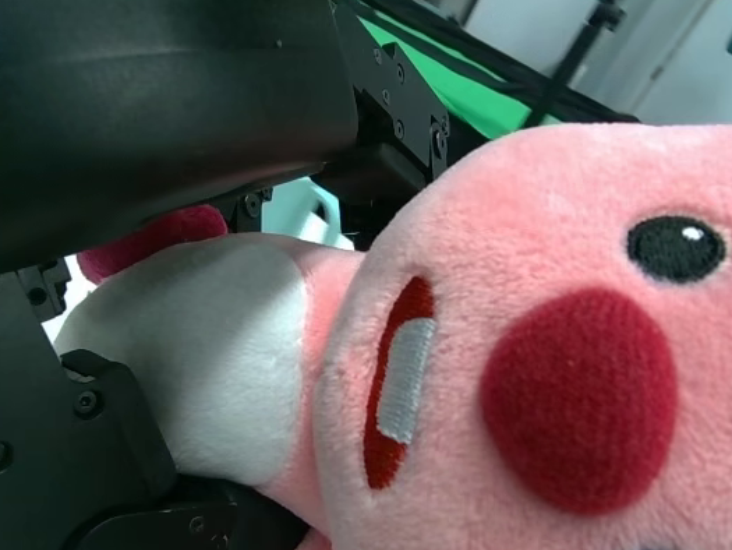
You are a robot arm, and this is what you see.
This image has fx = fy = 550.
For this image, determine the depth of pixel (363, 475). Answer in cm.
Answer:
roughly 7.6 centimeters
What's the range from the camera to pixel (662, 143), in cm?
Answer:
roughly 7.7 centimeters
Depth of pixel (543, 532) from the viewer, in cm?
Answer:
roughly 6.4 centimeters
distance from camera to pixel (423, 318), in cm?
Answer:
roughly 7.7 centimeters
How far is pixel (155, 159) from me, looking through this camera, in cm?
Answer:
roughly 6.7 centimeters
